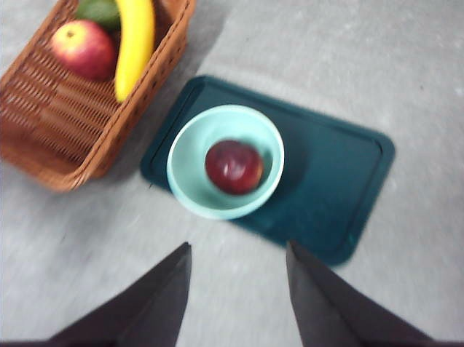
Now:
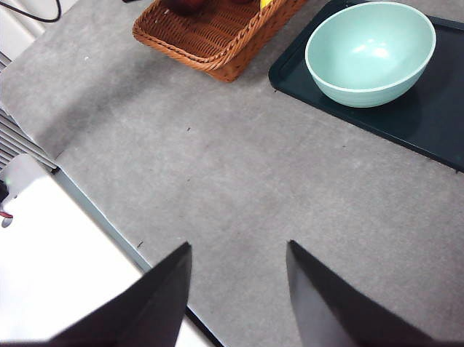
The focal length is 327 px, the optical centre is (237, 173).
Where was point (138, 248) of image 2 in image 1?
out of view
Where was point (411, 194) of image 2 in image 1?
[282, 295]
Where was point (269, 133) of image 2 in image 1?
[150, 238]
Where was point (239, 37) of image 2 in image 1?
[97, 147]
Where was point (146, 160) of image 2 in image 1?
[19, 283]
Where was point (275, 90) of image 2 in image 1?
[150, 185]
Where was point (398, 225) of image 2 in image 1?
[275, 328]
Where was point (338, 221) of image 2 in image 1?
[225, 332]
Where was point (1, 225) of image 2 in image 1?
out of view
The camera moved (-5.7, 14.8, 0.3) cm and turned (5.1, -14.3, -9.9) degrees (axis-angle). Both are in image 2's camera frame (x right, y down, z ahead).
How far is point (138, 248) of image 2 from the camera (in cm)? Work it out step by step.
Match in image 1: out of view, so can't triangulate
Depth ≈ 37.3 cm
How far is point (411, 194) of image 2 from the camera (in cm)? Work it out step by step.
Match in image 1: (282, 295)
Lens distortion: small
With the camera's turn undone = (282, 295) rotated by (-5.1, 14.3, 9.9) degrees = (346, 352)
Disparity in y = 352 − 194 = 158 px
Pixels from centre = 352 − 173 = 179 px
Depth = (focal length × move down − pixels from centre × move ahead) ÷ disparity = (327 × 14.8 − 179 × 0.3) ÷ 158 = (4839.6 − 53.7) ÷ 158 = 4785.9 ÷ 158 = 30.3 cm
